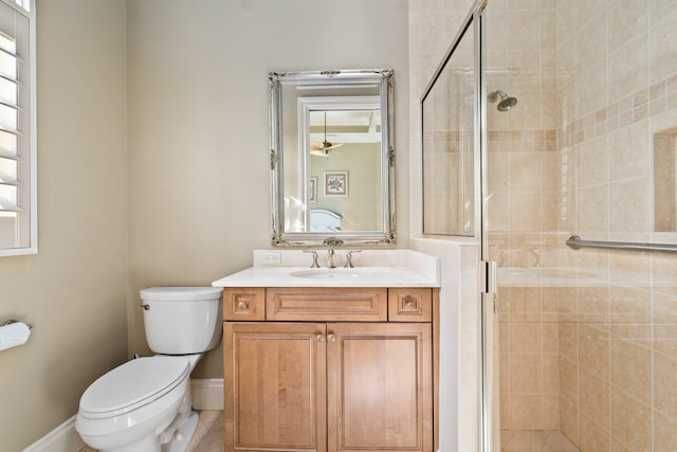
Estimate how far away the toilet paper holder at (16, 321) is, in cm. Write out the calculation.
Endpoints: (3, 323), (34, 327)
True span ≈ 12.7 cm
Span in the image = sqrt((34 - 3)^2 + (327 - 323)^2) = 31 px
Focal length ≈ 330 px
Depth = focal length * true span / span in the image = 330 * 12.7 / 31 = 135.2 cm
